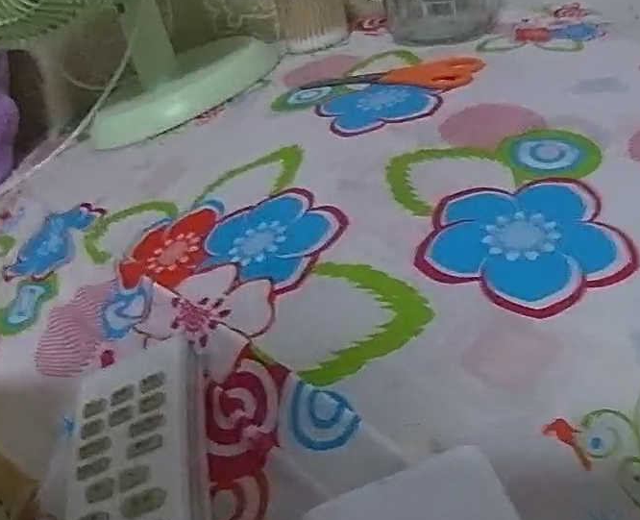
Identify the one closer to the camera: the spot at (172, 307) or the spot at (109, 455). spot at (109, 455)
farther from camera: the spot at (603, 89) or the spot at (635, 491)? spot at (603, 89)
Give the depth of the spot at (557, 124) relative to the camera. Answer in meters. No need to be exact. 0.28
How much more distant than the spot at (456, 230) is the spot at (570, 8) (meters)? No need to be exact. 0.22
